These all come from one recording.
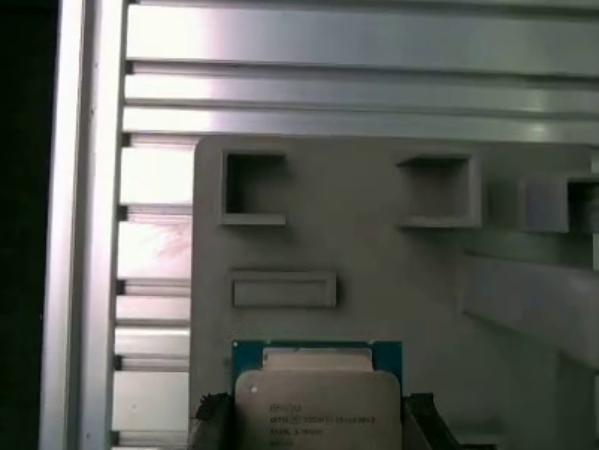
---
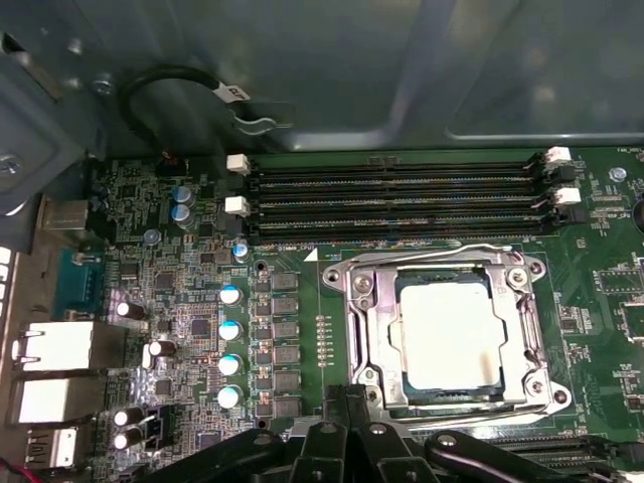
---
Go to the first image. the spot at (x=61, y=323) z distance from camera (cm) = 31.3
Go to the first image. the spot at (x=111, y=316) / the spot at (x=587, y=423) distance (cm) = 26.4
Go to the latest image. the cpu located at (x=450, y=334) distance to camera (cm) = 16.9
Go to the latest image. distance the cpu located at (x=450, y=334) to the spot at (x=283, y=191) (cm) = 9.8
